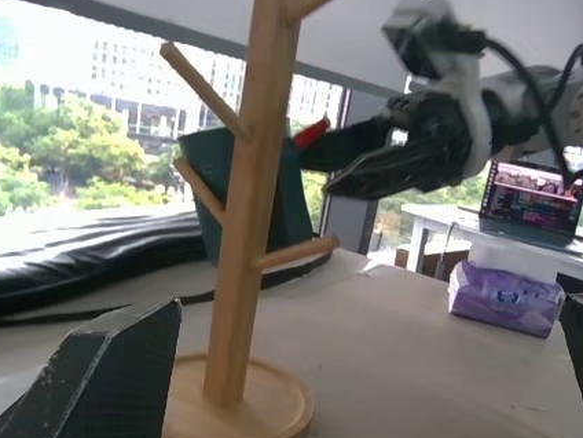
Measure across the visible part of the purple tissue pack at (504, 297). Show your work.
True size ≈ 6.6 cm
Edge pixels: (497, 324), (511, 272)
Size in pixels = √((511 − 497)² + (324 − 272)²) = 54 px
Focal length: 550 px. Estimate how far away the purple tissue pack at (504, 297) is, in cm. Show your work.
Depth = focal length × true size / size in pixels = 550 × 6.6 / 54 = 67.2 cm
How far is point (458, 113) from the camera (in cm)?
35.2
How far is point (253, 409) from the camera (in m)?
0.352
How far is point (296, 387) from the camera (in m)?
0.390
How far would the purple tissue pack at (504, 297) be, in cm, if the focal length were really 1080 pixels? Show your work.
Depth = focal length × true size / size in pixels = 1080 × 6.6 / 54 = 132.0 cm
